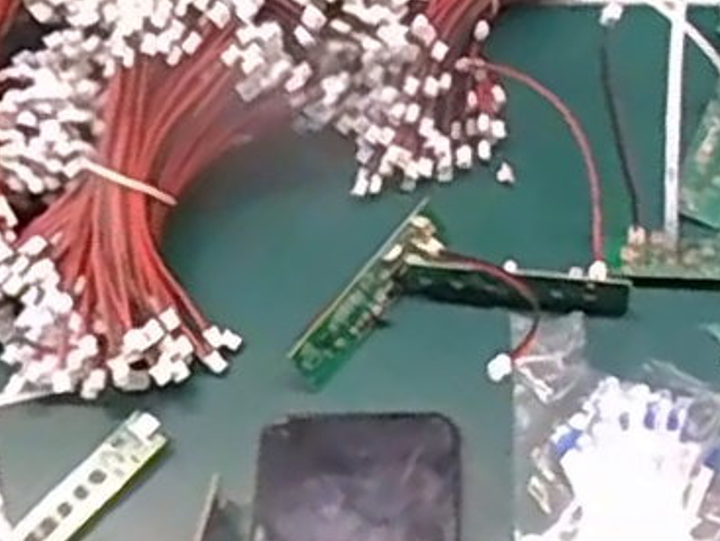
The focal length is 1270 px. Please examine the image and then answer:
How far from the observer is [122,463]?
0.46 metres

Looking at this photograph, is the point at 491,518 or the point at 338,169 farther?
the point at 338,169

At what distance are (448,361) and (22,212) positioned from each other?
0.592ft

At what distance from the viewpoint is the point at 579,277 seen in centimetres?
46.6

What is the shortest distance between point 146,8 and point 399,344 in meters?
0.16

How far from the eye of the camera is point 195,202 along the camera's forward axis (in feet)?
1.68

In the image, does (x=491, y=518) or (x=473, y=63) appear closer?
(x=491, y=518)

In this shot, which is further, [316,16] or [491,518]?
[316,16]

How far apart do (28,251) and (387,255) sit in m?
0.13

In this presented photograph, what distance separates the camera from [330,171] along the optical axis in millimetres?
516

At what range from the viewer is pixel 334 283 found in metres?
0.50

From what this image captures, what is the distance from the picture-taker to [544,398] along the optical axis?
44.7cm

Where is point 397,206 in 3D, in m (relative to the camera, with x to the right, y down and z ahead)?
(0.015, -0.026, 0.507)

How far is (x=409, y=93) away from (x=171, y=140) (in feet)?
0.31

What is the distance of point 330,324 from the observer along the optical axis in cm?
47.7

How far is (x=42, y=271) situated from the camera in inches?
18.60

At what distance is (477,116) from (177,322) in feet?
0.48

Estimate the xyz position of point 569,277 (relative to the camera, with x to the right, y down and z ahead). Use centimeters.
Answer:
(7.8, 0.3, 46.9)

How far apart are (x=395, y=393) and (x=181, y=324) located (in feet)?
0.28

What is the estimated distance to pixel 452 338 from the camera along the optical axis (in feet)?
1.60

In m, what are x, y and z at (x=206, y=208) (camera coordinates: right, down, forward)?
(-0.061, -0.025, 0.510)
